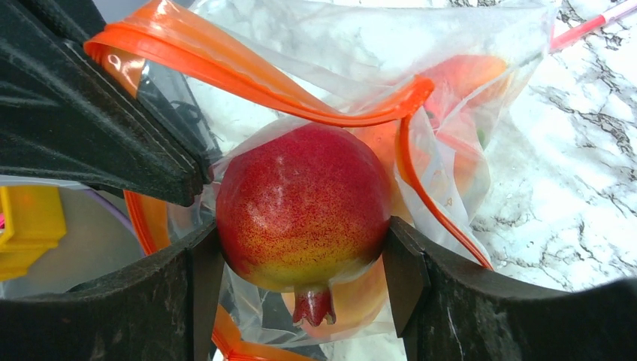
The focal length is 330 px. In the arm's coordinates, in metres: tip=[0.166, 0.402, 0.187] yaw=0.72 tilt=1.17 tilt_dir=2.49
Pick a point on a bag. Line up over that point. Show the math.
Bag: at (282, 40)
Spot straight below the gripper: (305, 222)
Gap right in the image: about -0.115 m
Gap up in the image: about 0.245 m
Image right, in the arm's axes = (cos(yaw), sin(yaw)) = (cos(0.72), sin(0.72)) = (0.752, 0.659)
Image up, in the arm's axes = (-sin(yaw), cos(yaw)) = (-0.659, 0.752)
Move = gap right * image right + gap up * image up = -0.115 * (0.752, 0.659) + 0.245 * (-0.659, 0.752) = (-0.248, 0.108) m
Goal = tip + move = (0.166, 0.402) + (-0.248, 0.108) = (-0.082, 0.510) m
Length of the move = sqrt((-0.248)^2 + 0.108^2) = 0.270 m
Lined up before the move (within 0.02 m)? 0.270 >= 0.02, so no
